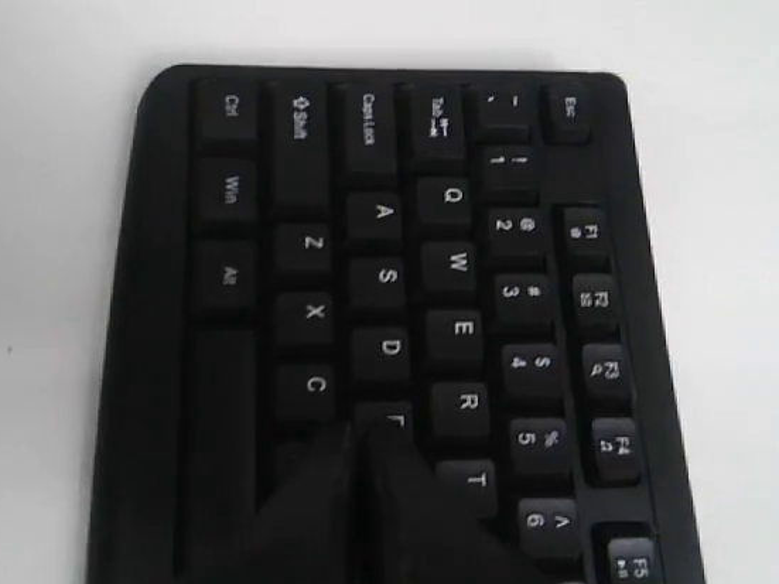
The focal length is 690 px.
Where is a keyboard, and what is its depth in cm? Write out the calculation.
Pixel: (410, 248)
Edge pixels: (109, 335), (668, 377)
Size in the image = sqrt((668 - 109)**2 + (377 - 335)**2) = 561 px
Actual size ~ 14.5 cm
Depth = focal length * actual size / size in the image = 690 * 14.5 / 561 = 17.8 cm
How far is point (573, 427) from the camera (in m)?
0.175
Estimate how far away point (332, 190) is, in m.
0.188
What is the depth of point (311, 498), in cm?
8.7
